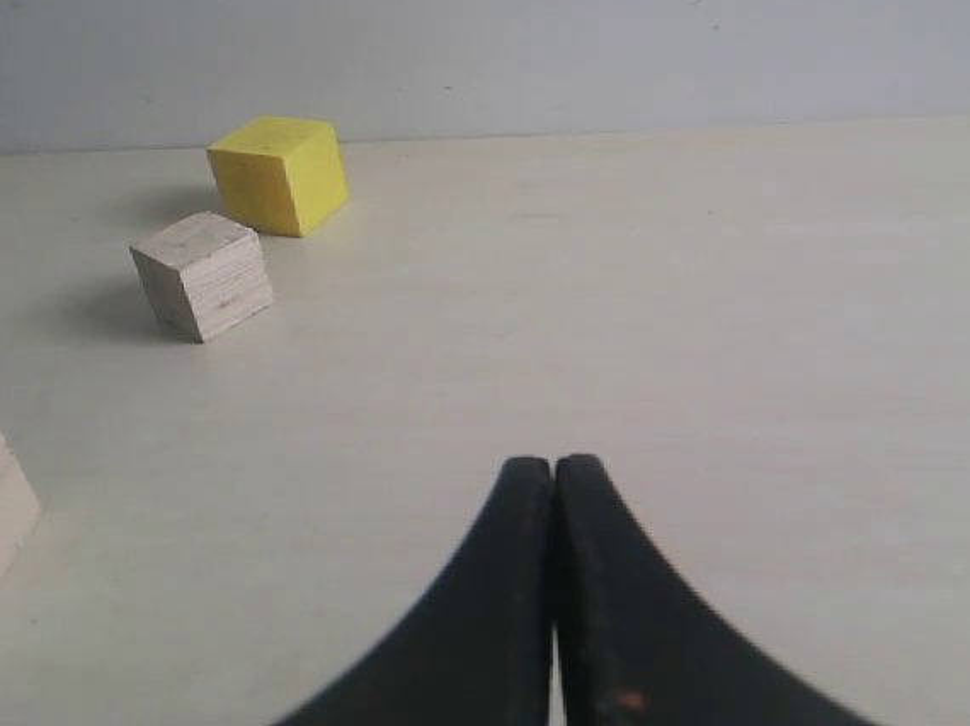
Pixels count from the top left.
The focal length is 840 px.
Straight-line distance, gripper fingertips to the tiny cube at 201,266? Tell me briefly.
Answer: Estimated at 0.387 m.
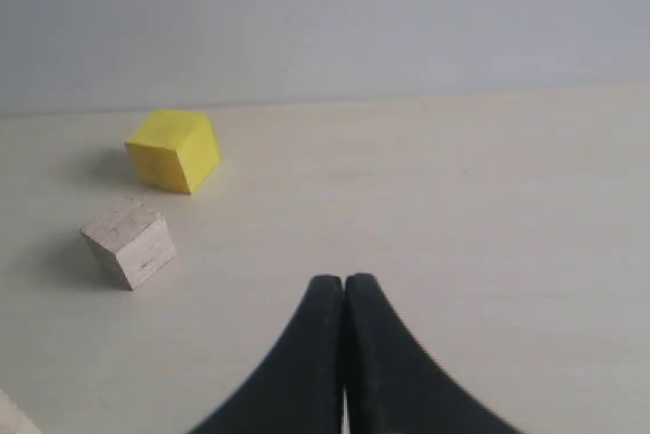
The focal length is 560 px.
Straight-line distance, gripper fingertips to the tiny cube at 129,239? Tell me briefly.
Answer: Estimated at 0.381 m.
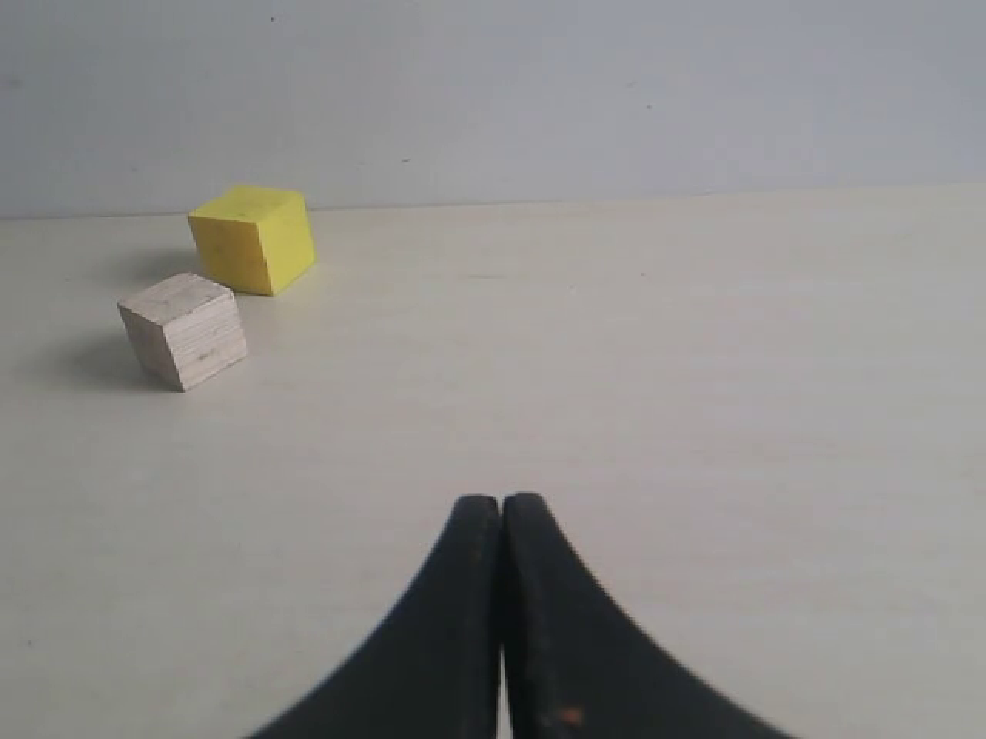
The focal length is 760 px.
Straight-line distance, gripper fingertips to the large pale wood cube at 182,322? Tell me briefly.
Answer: Estimated at 0.386 m.
